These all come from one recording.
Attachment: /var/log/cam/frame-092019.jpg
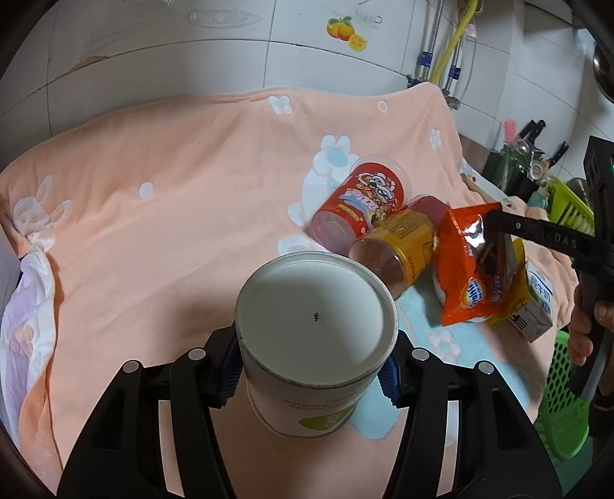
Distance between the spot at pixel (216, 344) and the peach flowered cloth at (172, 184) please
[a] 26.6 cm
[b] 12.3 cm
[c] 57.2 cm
a
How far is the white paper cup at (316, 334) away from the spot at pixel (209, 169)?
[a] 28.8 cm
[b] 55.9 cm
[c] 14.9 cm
a
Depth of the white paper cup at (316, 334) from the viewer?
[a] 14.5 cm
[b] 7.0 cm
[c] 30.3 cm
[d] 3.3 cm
b
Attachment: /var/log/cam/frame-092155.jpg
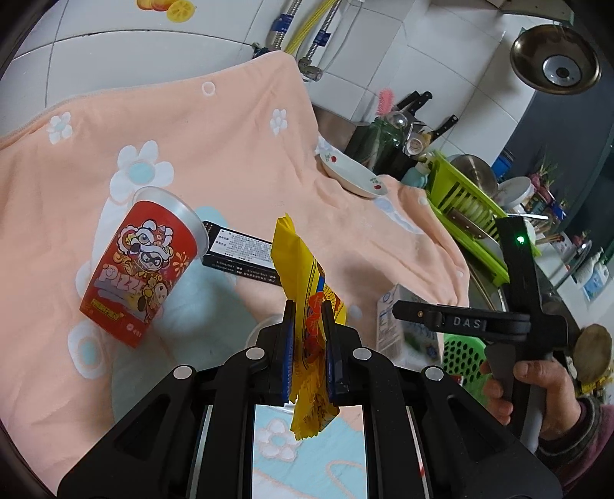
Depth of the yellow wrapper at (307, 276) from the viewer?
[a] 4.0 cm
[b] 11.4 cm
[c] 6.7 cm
b
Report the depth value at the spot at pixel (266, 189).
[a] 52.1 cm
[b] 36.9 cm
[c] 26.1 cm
b
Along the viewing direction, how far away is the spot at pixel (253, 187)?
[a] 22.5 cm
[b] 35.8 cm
b
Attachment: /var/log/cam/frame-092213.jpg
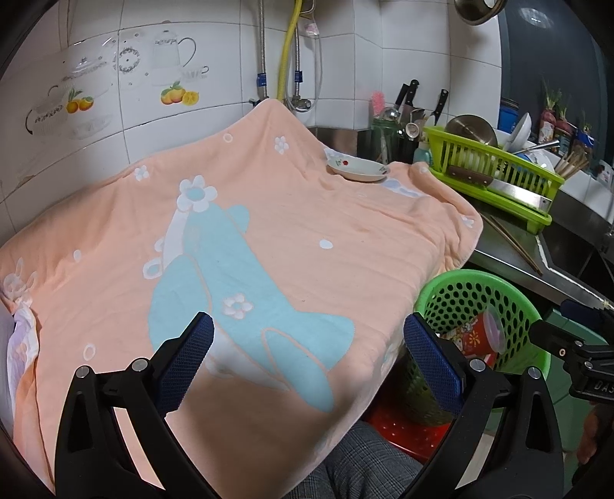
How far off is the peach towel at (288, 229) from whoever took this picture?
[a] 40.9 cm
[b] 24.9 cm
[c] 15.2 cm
a
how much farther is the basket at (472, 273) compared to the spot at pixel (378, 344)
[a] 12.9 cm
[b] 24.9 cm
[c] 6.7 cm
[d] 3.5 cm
a
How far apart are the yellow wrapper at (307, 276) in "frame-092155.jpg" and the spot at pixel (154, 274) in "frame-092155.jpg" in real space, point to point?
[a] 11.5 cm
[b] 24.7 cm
a
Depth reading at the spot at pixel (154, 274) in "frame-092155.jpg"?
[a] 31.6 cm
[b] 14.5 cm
b
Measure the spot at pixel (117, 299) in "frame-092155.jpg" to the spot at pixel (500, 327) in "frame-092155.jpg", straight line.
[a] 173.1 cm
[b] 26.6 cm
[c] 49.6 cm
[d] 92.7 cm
b
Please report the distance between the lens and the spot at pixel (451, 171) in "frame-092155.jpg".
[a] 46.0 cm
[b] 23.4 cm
a
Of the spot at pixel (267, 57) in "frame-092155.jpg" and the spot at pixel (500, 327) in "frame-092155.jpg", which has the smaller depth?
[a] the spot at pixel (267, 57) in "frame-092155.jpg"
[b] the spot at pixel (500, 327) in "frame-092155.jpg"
b
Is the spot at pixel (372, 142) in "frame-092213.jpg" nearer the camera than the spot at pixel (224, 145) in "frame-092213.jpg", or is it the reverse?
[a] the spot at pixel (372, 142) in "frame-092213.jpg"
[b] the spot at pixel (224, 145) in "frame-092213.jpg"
b
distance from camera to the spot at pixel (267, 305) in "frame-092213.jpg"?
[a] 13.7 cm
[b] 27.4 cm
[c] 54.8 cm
b
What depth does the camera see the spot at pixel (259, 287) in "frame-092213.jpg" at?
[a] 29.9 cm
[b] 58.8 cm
a
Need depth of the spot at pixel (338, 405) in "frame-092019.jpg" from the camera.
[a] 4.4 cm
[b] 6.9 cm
b
